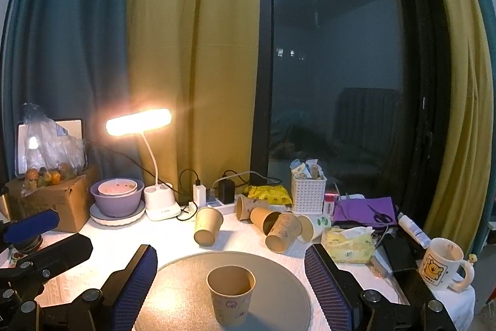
<question>To put the brown paper cup at (x=288, y=226) at the tan paper cup at (x=229, y=283), which way in the frame must it move? Answer with up or down.</question>
<answer>down</answer>
<question>Is the brown paper cup at (x=288, y=226) sitting left or right of the desk lamp at (x=160, y=203) in the photo?</question>
<answer>right</answer>
<question>If the robot picked up the brown paper cup at (x=288, y=226) and carried it to the tan paper cup at (x=229, y=283), would that object end up farther from the camera or closer to it than where it started?</question>
<answer>closer</answer>
<question>Where is the purple bowl at (x=121, y=205) relative to the brown paper cup at (x=288, y=226) in the image, left or right?</question>
<answer>left</answer>
<question>From what you can see, is the brown paper cup at (x=288, y=226) too wide to fit between fingers opened to 10 cm? True or false?</question>
<answer>false</answer>
